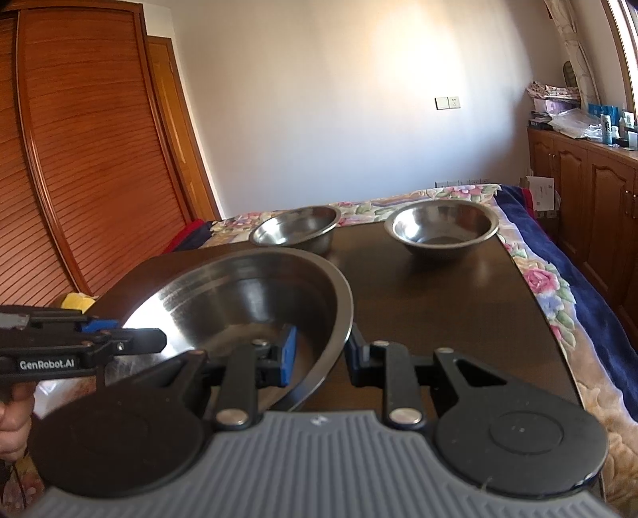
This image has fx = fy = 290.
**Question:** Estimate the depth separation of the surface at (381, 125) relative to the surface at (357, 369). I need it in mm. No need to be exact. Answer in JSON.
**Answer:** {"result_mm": 1729}

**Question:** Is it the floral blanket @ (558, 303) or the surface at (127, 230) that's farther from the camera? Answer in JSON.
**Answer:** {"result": "surface at (127, 230)"}

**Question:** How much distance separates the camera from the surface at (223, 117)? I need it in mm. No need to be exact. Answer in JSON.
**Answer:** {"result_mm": 2026}

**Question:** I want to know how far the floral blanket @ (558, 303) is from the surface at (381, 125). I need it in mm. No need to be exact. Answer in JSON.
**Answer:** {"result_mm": 1669}

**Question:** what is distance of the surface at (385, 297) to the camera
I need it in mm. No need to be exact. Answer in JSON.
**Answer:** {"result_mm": 278}

